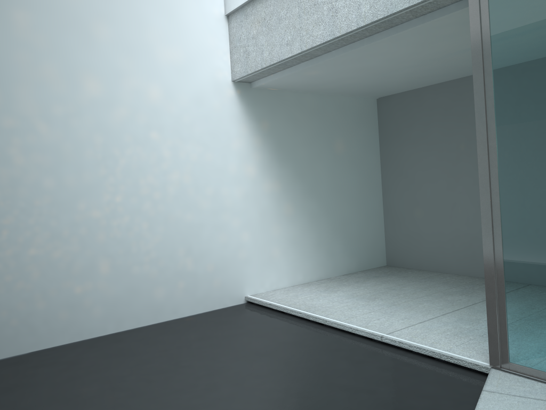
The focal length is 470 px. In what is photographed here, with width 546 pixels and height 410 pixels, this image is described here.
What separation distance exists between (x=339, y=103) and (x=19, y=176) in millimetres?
3304

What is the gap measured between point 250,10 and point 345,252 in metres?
2.73

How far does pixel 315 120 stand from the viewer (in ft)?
16.7

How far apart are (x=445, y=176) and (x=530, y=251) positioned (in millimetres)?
2702

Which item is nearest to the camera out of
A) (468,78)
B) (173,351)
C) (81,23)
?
(173,351)

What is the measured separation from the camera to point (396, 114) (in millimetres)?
5426

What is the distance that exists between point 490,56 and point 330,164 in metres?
2.82

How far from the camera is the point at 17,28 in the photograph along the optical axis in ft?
11.3

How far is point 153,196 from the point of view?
4003 millimetres

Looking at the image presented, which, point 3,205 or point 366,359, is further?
point 3,205

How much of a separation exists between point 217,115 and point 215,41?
2.25 ft

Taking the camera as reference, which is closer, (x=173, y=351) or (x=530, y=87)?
(x=530, y=87)

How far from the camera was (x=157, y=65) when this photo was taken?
4053mm

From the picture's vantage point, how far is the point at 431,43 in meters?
3.46

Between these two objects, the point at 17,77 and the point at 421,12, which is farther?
the point at 17,77

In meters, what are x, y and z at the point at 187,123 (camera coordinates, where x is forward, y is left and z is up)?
(4.21, 0.76, 0.58)

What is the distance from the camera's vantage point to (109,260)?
3.77 meters

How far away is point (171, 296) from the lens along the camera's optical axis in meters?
4.07

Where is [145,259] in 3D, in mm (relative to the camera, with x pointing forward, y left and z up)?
(3946, 1062, -593)

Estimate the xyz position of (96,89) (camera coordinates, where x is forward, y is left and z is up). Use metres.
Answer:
(3.75, 1.40, 0.79)

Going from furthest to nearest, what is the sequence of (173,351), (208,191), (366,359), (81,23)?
(208,191) → (81,23) → (173,351) → (366,359)

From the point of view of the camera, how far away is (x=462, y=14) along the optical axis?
287cm

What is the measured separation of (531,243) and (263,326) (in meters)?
2.08
